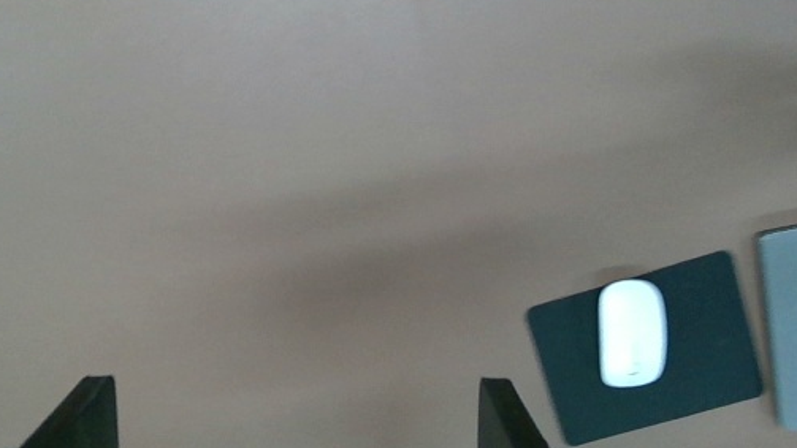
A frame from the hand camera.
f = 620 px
Operator: For the mouse, is its width over 0.083 m? Return a boolean.
Robot: False
